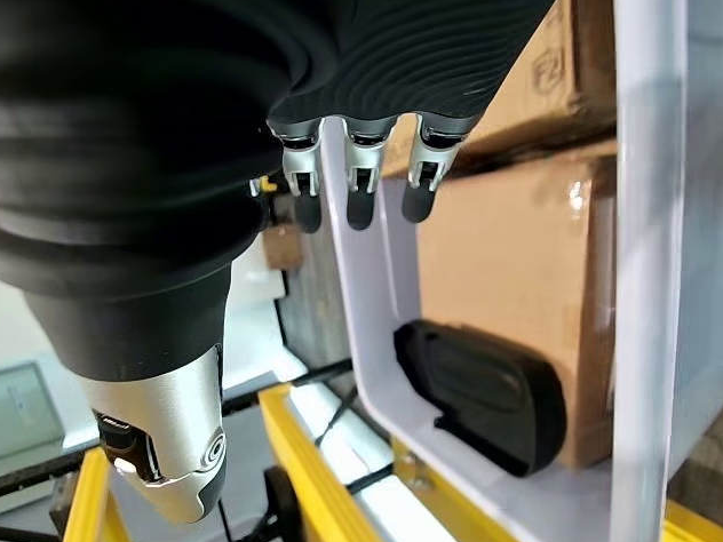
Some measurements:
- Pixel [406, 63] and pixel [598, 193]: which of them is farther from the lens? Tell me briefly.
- Between pixel [406, 63] and pixel [598, 193], the object deeper in the scene is pixel [598, 193].
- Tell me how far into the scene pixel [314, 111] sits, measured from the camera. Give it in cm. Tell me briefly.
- Pixel [314, 111] appears at a camera distance of 9.0 centimetres.
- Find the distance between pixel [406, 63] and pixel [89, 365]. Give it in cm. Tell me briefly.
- The actual distance between pixel [406, 63] and pixel [89, 365] is close to 8.8 centimetres.
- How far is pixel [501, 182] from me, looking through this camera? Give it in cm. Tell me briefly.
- The estimated depth of pixel [501, 182] from the camera is 40.0 centimetres.
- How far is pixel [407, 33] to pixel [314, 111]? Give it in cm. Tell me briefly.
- The distance separating pixel [407, 33] and pixel [314, 111] is roughly 3.0 centimetres.
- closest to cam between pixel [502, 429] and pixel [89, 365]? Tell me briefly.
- Measured from the camera, the closer of pixel [502, 429] and pixel [89, 365] is pixel [89, 365].
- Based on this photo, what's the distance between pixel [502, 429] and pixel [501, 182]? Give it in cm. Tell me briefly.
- A string stretched from pixel [502, 429] to pixel [501, 182] would measure 27.3 centimetres.
